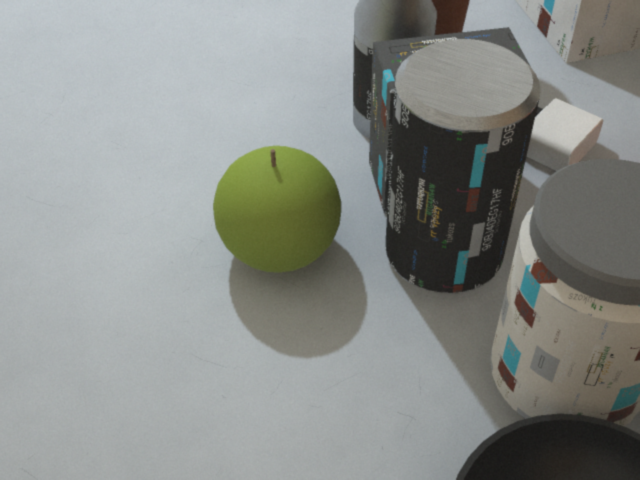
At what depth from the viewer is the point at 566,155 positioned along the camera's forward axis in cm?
49.4

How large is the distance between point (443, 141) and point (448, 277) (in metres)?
0.092

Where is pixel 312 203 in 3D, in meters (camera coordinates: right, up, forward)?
(-0.004, 0.019, 0.420)

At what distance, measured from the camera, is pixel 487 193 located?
388 millimetres

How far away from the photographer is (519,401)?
0.385m

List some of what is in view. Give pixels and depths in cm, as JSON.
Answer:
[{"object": "can", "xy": [457, 161], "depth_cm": 37.2}]

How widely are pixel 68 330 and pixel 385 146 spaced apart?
0.196 metres

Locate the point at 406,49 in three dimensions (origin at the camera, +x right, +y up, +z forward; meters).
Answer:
(0.046, 0.102, 0.445)

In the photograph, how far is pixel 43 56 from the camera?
600mm

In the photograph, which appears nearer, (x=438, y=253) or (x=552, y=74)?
(x=438, y=253)

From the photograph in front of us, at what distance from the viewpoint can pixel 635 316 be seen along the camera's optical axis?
1.036 ft

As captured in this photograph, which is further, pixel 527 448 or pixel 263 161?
pixel 263 161

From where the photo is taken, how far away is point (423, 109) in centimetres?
36.4

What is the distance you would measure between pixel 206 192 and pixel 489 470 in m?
0.241

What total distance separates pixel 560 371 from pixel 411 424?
80 mm

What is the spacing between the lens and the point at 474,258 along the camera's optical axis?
1.387 feet

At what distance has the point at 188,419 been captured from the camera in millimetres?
399

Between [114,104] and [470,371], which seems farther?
[114,104]
